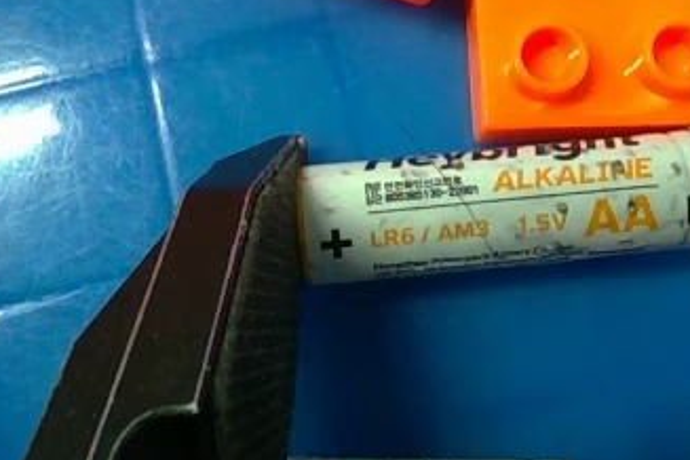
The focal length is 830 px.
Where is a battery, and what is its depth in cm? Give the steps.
Pixel: (503, 205)
Opposite edges: (501, 149), (511, 264)
Span in pixels = sqrt((511 - 501)^2 + (264 - 149)^2) = 115 px
Actual span: about 1.4 cm
Depth = focal length * actual span / span in pixels = 830 * 1.4 / 115 = 10.1 cm
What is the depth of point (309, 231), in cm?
9.6
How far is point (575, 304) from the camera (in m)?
0.105
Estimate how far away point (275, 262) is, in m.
0.081
